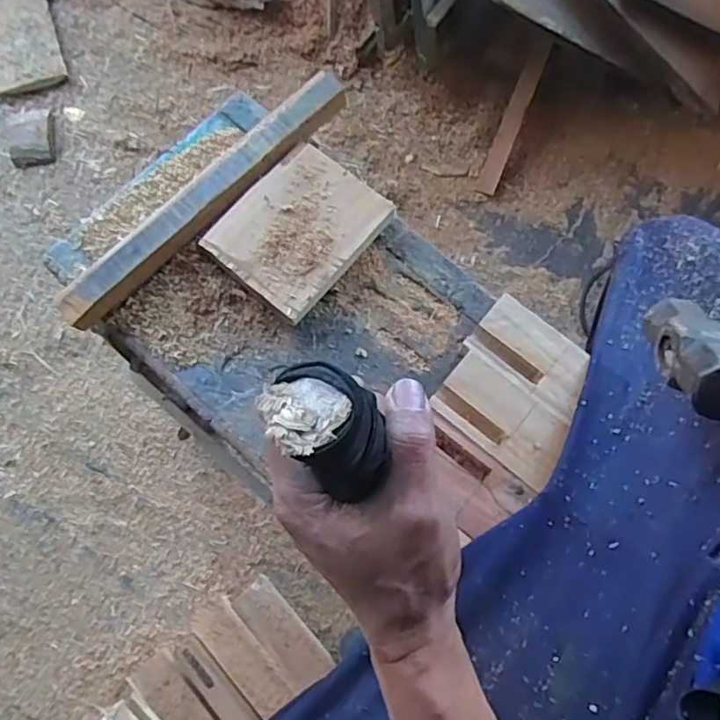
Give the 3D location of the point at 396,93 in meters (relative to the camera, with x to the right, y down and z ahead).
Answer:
(0.071, -0.509, 1.178)

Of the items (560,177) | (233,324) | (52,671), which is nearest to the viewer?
(233,324)

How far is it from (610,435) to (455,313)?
0.167m

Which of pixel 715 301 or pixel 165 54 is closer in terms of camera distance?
pixel 715 301

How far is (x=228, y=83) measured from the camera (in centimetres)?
117.8

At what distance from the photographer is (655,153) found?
1.157 meters

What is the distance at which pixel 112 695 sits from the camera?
89.4cm

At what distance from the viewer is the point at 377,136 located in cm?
115.7

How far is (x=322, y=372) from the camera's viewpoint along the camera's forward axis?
244 mm

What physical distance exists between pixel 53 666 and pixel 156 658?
6.43 inches

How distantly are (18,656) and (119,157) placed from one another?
85.9cm

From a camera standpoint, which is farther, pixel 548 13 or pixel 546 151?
pixel 546 151

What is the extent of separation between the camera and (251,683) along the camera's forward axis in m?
0.871

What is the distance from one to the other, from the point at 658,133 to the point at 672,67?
4.40 inches

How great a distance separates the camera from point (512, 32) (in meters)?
1.138

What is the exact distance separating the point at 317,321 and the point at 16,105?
976 millimetres

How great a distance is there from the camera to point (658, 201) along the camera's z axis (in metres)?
1.146

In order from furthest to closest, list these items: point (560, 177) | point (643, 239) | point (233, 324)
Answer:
point (560, 177) > point (643, 239) > point (233, 324)

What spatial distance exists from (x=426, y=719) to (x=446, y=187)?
3.312 feet

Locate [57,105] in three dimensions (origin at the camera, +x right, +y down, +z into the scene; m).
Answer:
(-0.571, -0.480, 1.154)

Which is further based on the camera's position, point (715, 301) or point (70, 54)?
point (70, 54)

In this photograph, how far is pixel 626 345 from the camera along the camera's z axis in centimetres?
52.8

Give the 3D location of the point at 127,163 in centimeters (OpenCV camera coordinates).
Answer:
(-43.3, -36.6, 113.6)
